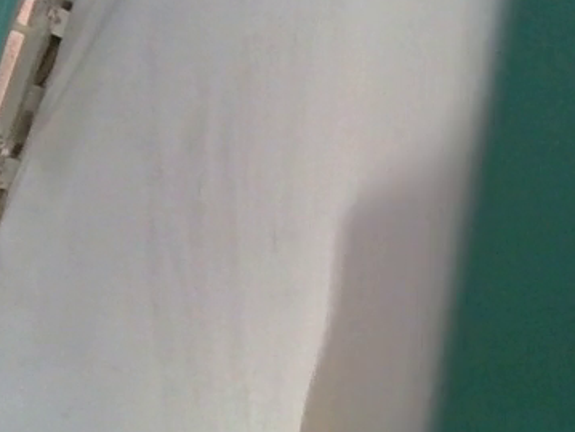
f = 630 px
Q1. Please verify whether the lens is less than 7 inches from the spot at (378, 130).
A1. Yes.

Q2. how far the spot at (8, 2) from the spot at (537, 304)
[inches]
A2. The distance is about 7.4 inches.

Q3. distance from camera to the spot at (340, 247)? [inches]
A3. Estimated at 5.7 inches.

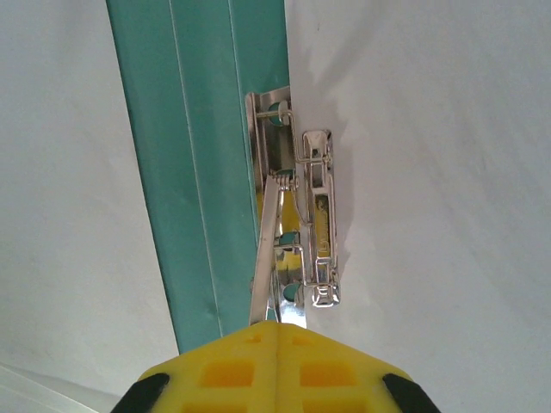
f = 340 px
Q4. Please verify whether the lens is less than 2 inches from the spot at (110, 218).
A4. No.

Q5. how far the spot at (417, 285) from the spot at (516, 175)
[inches]
A5. The distance is about 2.2 inches.

Q6. distance from camera to the spot at (417, 285)? [inches]
A6. Estimated at 5.4 inches.

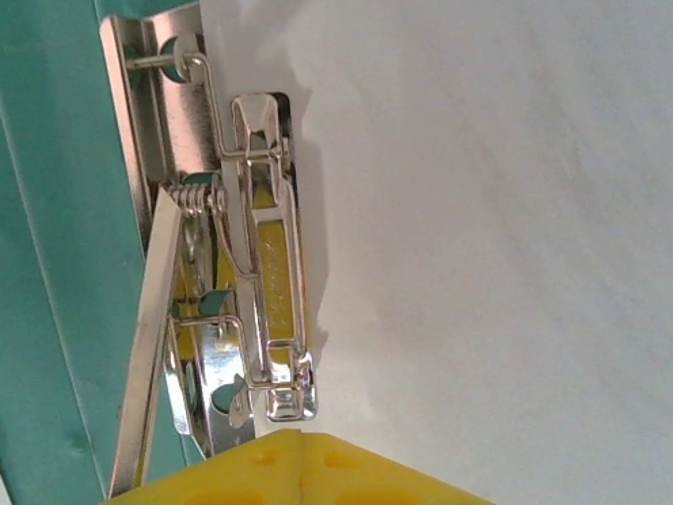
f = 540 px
Q7. Please verify whether the lens is less than 1.6 inches from the spot at (201, 288).
A7. No.

Q8. how far the spot at (505, 272) from the spot at (217, 337)
[inches]
A8. The distance is about 2.4 inches.

Q9. distance from camera to the spot at (505, 272)? [inches]
A9. Estimated at 4.5 inches.

